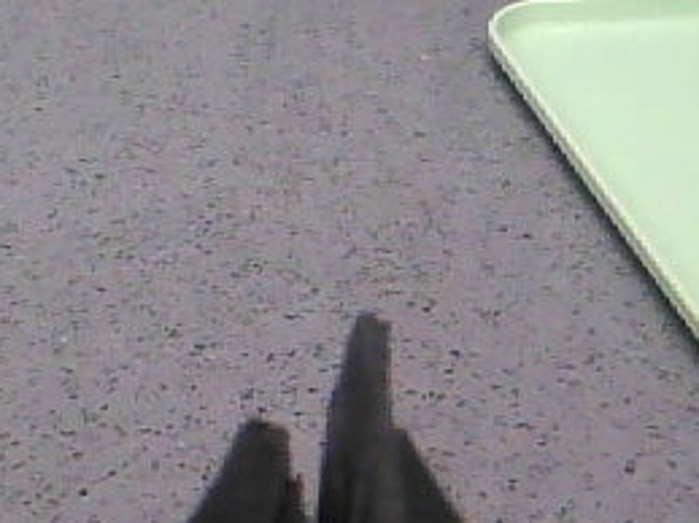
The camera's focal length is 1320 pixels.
(1) Which is nearest the camera out of the spot at (179, 128) and the spot at (454, 365)? Answer in a sentence.
Solution: The spot at (454, 365) is closer.
(2) Which is nearest the camera out of the spot at (379, 270) and the spot at (182, 505)? Answer in a sentence.
Solution: The spot at (182, 505) is closer.
(3) Which is nearest the camera out of the spot at (578, 346) and the spot at (192, 481)? Answer in a sentence.
Solution: The spot at (192, 481) is closer.
